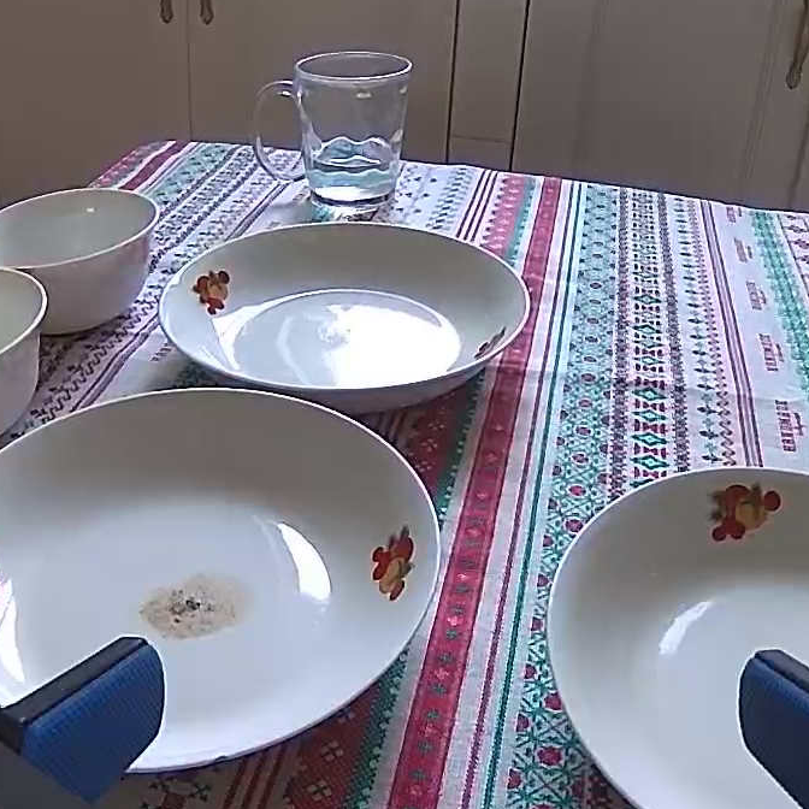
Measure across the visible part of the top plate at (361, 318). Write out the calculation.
Actual size: about 17.9 cm
Edge pixels: (161, 317), (525, 317)
Size in pixels = 525 - 161 = 364 px
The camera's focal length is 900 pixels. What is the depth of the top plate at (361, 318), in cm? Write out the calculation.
Distance = focal length * actual size / size in pixels = 900 * 17.9 / 364 = 44.3 cm
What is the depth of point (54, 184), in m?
1.290
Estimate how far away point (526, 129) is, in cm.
114.4
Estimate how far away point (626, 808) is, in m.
0.254
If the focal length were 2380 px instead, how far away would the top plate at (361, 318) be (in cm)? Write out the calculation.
Distance = focal length * actual size / size in pixels = 2380 * 17.9 / 364 = 117.0 cm
